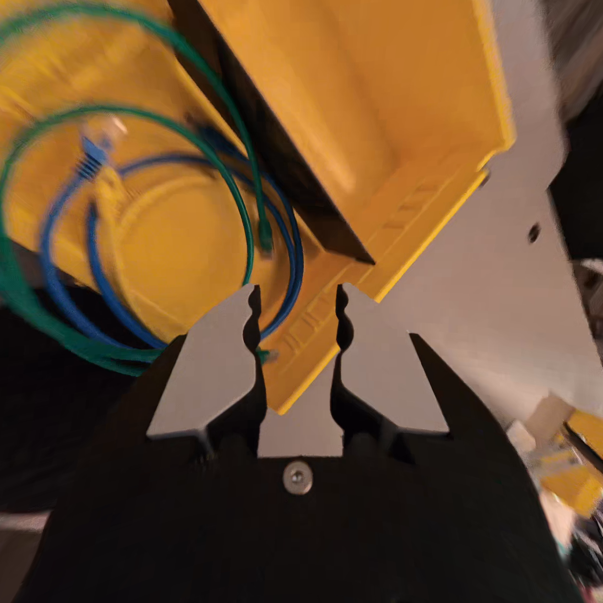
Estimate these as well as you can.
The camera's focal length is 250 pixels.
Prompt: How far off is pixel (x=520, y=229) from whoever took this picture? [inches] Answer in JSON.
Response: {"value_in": 18.2}

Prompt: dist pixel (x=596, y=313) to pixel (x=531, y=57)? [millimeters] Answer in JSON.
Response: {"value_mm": 3331}

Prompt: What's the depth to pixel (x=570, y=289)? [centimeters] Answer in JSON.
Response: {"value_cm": 61.3}

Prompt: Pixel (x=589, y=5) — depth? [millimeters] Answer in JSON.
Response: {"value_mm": 1333}

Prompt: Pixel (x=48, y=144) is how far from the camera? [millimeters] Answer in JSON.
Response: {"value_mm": 148}

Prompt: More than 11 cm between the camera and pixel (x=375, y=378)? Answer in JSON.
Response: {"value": false}

